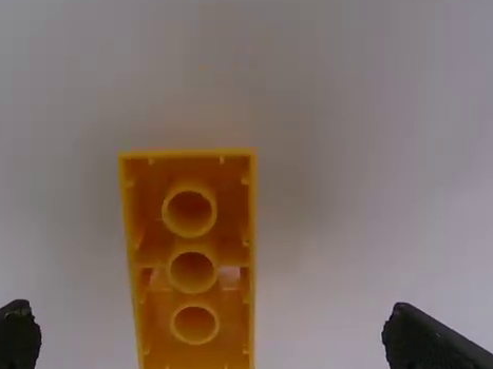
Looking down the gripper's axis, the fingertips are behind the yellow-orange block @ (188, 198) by 1.7 centimetres.
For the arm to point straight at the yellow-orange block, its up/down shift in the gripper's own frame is 2.4 centimetres up.
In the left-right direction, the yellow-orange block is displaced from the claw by 0.5 centimetres to the left.
